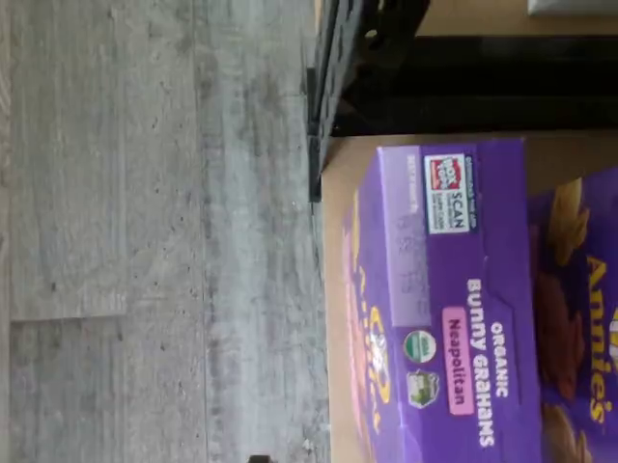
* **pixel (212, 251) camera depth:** 449 millimetres
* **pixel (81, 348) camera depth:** 434 millimetres
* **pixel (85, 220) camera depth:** 445 millimetres
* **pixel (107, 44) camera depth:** 461 millimetres
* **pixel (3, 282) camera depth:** 436 millimetres
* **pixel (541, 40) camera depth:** 333 millimetres
